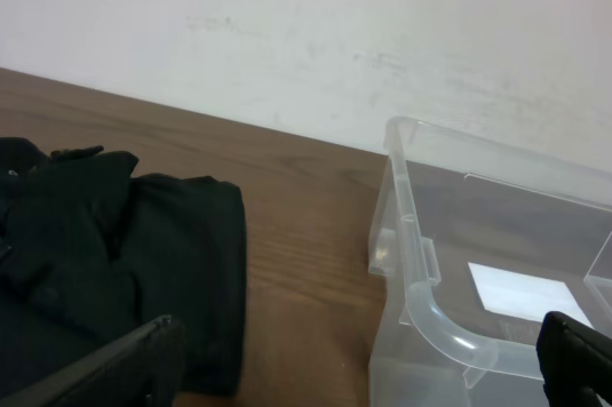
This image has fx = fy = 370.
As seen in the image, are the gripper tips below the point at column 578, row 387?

no

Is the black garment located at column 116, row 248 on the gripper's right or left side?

left

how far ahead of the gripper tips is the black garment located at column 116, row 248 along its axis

5.2 inches

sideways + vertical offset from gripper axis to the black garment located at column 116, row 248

left by 6.1 inches; down by 2.4 inches

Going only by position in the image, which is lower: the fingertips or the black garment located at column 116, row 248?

the fingertips

